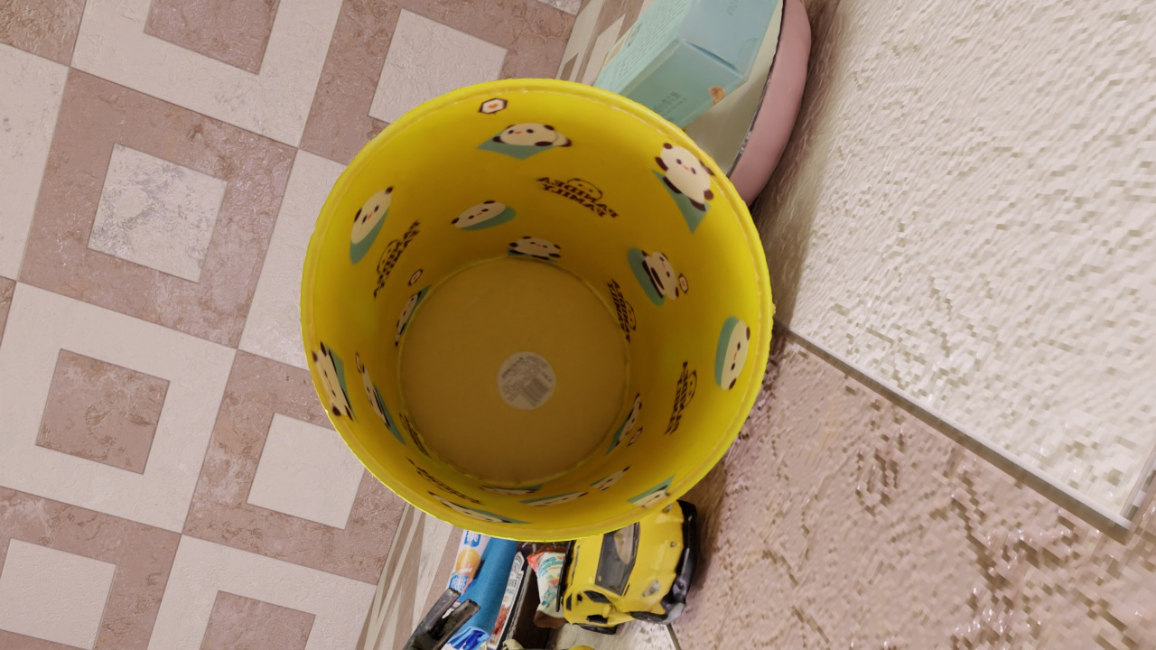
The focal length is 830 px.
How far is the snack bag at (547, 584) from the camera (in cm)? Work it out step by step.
Endpoints: (547, 543), (545, 628)
Real span ≈ 5.9 cm
Span in the image = √((547 - 545)² + (628 - 543)²) = 85 px
Distance = focal length · real span / span in the image = 830 · 5.9 / 85 = 57.6 cm
